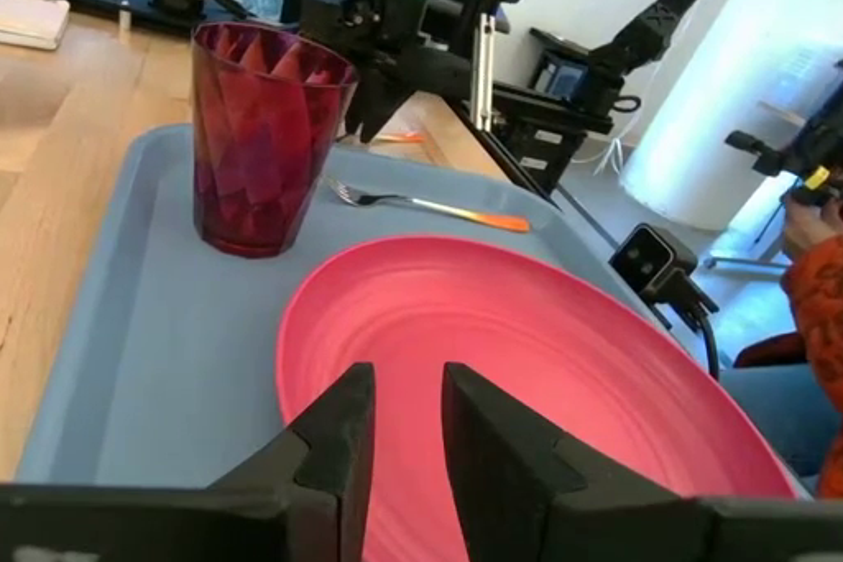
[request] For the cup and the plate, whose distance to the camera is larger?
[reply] the plate
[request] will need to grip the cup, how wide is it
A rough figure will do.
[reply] 8 cm
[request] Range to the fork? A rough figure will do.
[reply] 43 cm
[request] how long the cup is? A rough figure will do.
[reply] 13 cm
